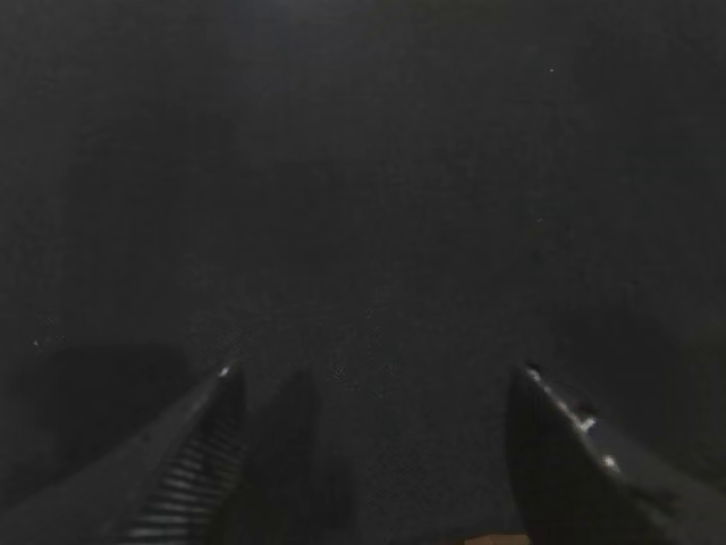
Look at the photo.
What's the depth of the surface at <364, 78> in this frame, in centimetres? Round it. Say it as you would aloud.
thirty-seven centimetres
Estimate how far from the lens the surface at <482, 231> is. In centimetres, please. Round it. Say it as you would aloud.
thirty-two centimetres
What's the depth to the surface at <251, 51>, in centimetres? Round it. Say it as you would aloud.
thirty-seven centimetres
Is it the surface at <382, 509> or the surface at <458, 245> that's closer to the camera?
the surface at <382, 509>
